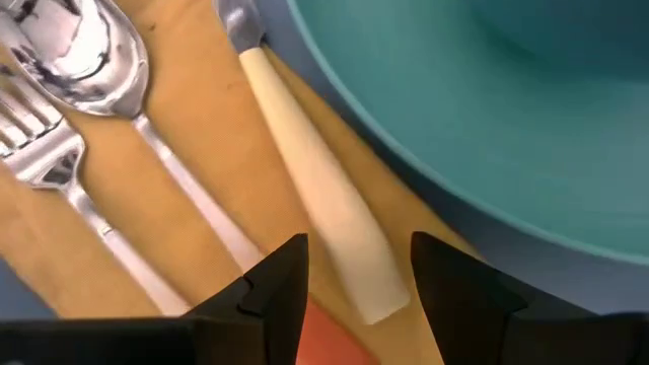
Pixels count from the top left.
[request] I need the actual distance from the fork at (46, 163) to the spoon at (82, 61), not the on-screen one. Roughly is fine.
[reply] 4 centimeters
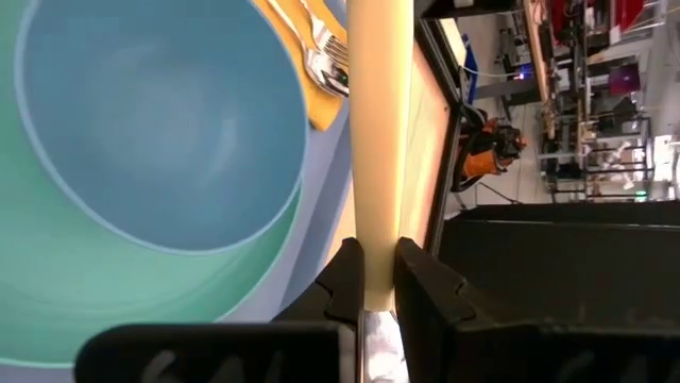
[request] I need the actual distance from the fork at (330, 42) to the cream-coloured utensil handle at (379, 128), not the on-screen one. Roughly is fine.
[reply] 32 centimeters
